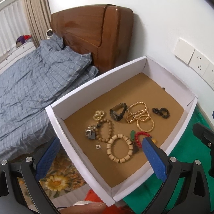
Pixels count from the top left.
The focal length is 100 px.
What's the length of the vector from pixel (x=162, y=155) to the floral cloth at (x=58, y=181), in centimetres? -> Somewhere around 119.2 cm.
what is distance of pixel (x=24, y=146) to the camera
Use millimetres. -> That's 618 mm.
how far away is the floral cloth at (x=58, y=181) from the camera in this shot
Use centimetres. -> Looks like 79.4 cm.
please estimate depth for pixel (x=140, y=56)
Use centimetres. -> Its depth is about 53.9 cm.
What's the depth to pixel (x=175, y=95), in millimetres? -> Somewhere near 395 mm.
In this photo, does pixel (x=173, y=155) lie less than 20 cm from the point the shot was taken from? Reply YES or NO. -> NO
